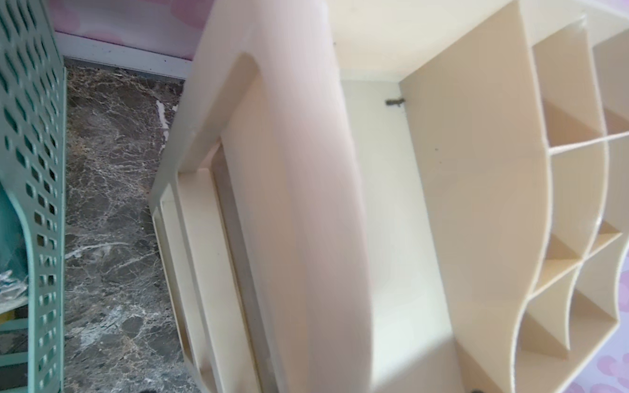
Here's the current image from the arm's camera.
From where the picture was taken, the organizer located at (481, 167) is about 4.6 in away.
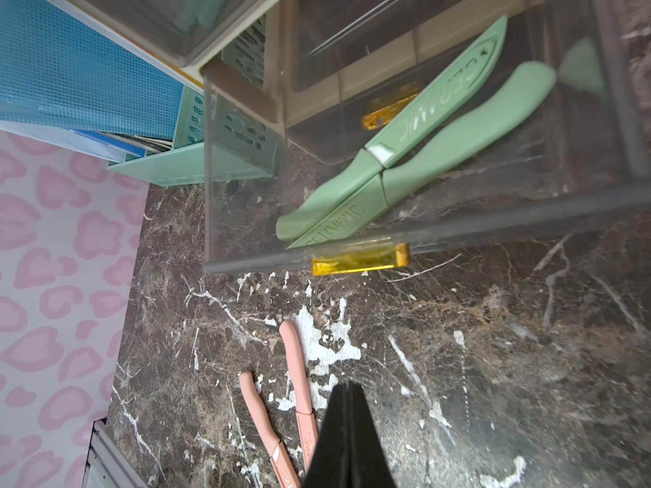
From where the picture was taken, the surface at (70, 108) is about 12.3 in away.
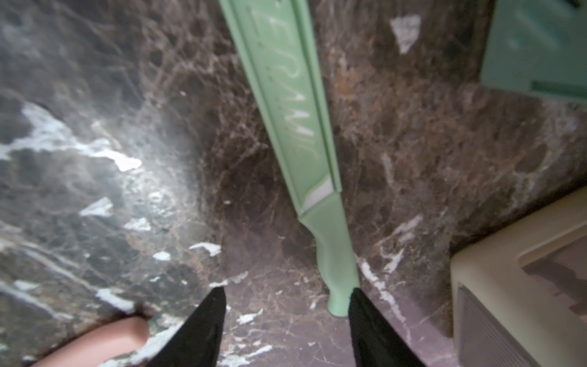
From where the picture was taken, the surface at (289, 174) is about 3.0 in away.
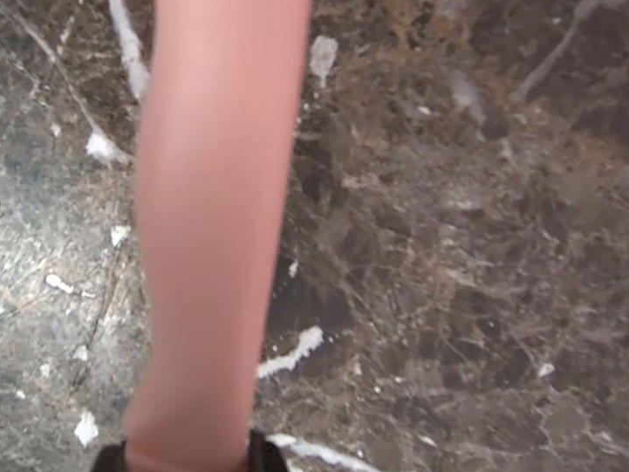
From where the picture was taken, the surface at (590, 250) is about 8.0 in away.
